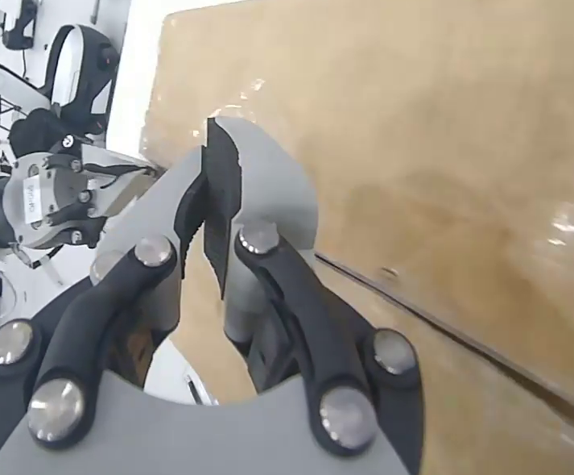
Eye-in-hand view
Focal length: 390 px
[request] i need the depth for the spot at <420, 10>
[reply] 13.1cm.
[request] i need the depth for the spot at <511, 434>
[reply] 13.7cm.
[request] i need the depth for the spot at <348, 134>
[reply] 16.0cm.
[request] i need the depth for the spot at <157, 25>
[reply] 59.2cm.
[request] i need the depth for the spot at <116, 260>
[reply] 7.9cm.
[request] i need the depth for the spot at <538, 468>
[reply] 13.4cm.
